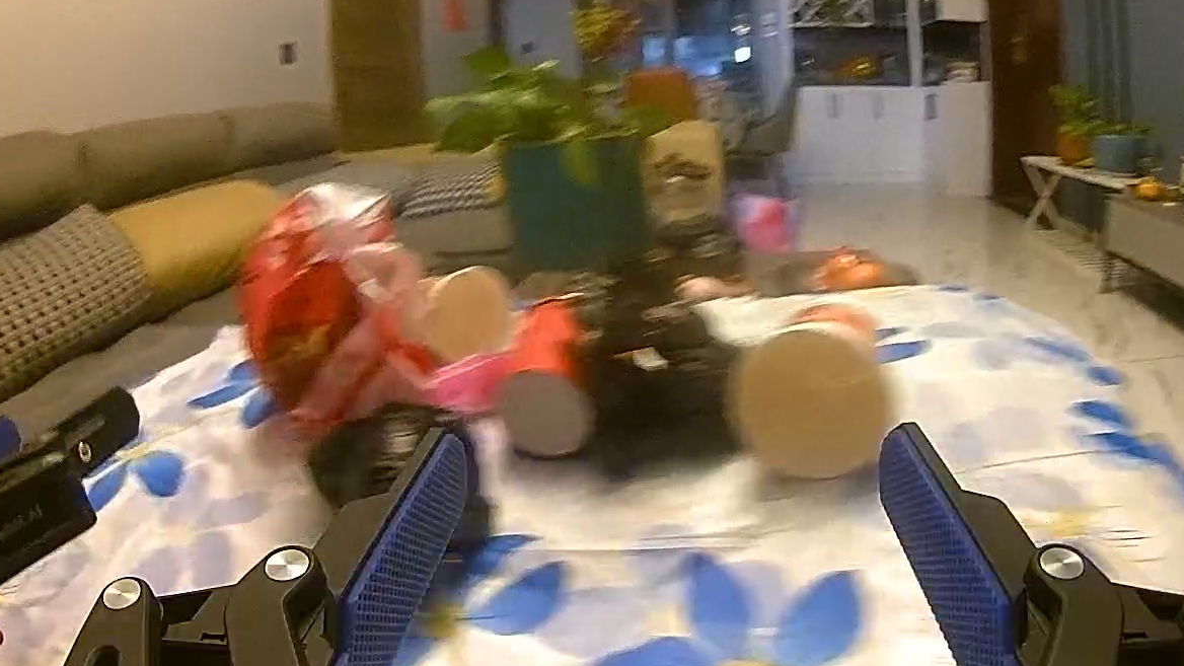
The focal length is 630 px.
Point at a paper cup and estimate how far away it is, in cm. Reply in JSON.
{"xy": [811, 396], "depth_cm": 24.6}
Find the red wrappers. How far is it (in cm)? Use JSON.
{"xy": [319, 325], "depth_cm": 24.6}
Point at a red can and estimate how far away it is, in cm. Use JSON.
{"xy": [552, 376], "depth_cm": 28.9}
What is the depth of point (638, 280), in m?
0.303
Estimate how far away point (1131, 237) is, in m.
1.745
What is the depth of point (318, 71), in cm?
235.5
